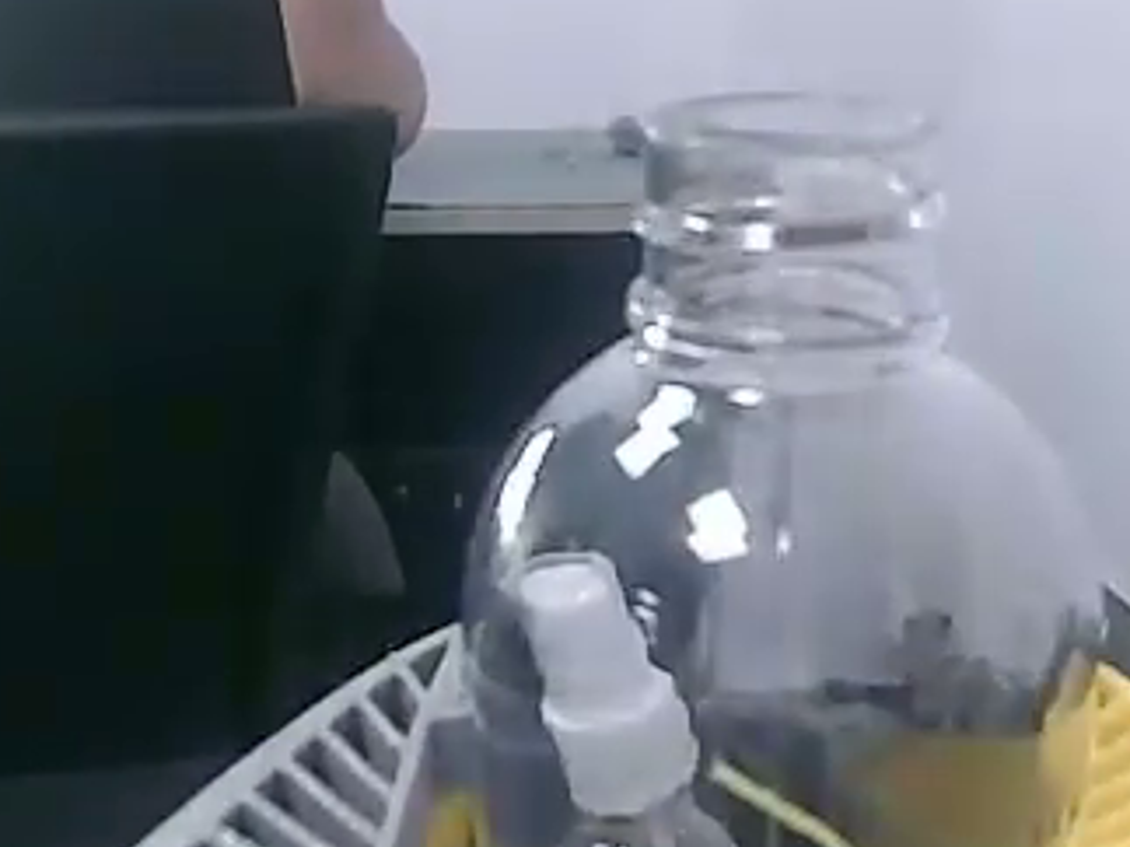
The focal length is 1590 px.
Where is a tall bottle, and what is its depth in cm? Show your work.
Position in the image: (809, 537)
Opposite edges: (467, 664), (1089, 664)
Apparent span = 1089 - 467 = 622 px
Physical span ≈ 4.3 cm
Depth = focal length × physical span / apparent span = 1590 × 4.3 / 622 = 11.0 cm
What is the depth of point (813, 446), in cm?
10.2
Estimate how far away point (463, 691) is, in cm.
11.6
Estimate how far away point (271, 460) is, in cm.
67.0
